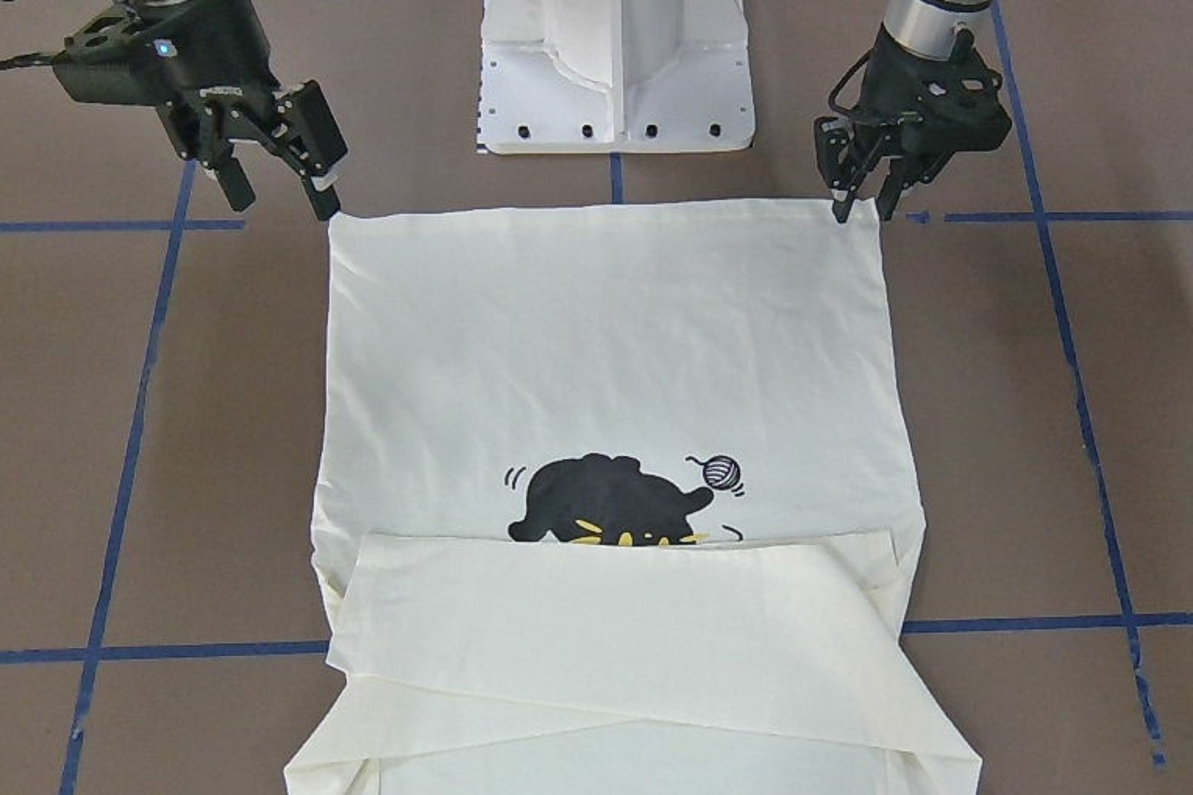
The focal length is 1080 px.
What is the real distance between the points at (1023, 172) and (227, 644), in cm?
83.2
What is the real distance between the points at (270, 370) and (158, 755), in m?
0.33
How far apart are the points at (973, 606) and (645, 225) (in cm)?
45.1
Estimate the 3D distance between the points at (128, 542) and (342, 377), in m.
0.21
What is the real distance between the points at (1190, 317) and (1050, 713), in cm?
40.8
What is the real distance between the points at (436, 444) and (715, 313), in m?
0.27
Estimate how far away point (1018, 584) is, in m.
0.87
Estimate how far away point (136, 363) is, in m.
0.92
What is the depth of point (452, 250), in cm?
96.8
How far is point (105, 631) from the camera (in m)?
0.82
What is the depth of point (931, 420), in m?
0.92
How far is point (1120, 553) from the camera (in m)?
0.88
